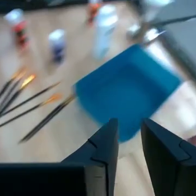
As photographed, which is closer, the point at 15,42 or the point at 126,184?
the point at 126,184

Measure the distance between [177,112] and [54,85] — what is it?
1.181 ft

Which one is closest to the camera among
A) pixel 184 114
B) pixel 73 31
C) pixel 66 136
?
pixel 66 136

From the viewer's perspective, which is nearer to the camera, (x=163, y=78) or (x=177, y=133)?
(x=177, y=133)

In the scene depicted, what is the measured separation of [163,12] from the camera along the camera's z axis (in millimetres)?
2227

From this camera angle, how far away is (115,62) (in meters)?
0.508

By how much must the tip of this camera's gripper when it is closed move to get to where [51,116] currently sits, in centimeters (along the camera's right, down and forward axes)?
(-13.5, 2.9, 34.5)

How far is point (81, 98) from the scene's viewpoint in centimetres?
47.2

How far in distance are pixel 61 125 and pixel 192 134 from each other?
0.356 m

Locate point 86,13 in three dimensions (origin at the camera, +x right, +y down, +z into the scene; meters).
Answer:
(-0.042, -0.317, 0.671)

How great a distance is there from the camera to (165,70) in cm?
50.2

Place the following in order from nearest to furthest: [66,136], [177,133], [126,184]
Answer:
[126,184] < [66,136] < [177,133]

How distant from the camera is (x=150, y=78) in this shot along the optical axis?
553mm

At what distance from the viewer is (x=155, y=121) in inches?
19.01

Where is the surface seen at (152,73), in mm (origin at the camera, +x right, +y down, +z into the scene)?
(170, -78, 541)

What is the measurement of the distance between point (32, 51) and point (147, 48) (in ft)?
1.245

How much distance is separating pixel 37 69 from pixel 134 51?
290 mm

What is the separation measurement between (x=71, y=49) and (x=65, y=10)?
0.643 ft

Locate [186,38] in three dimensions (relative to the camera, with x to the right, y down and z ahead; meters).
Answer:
(1.077, -0.727, 2.043)

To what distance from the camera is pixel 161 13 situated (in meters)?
2.209

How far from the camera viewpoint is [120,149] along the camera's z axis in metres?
0.432

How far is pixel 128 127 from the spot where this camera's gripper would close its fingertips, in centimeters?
36.5

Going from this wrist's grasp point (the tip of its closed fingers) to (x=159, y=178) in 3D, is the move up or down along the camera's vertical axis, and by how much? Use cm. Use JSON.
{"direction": "down", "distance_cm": 1.9}

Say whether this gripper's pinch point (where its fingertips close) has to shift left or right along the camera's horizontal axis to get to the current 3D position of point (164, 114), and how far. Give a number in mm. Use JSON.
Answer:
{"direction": "right", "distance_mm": 170}

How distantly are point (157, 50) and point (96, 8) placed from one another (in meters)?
0.255

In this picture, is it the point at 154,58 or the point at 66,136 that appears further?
the point at 154,58

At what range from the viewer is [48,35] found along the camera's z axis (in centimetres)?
58.8
